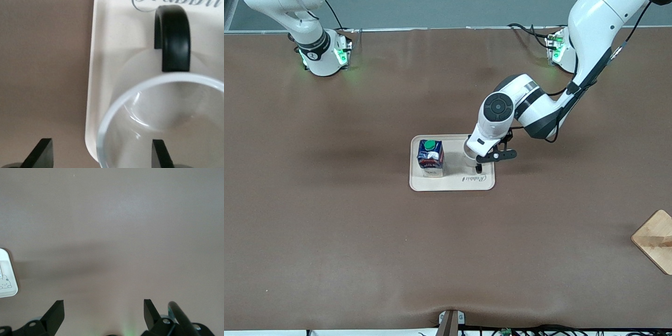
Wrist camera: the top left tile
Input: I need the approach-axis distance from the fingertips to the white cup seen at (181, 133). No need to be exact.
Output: 52 mm.
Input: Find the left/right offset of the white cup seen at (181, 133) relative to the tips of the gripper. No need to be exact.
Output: 70 mm right.
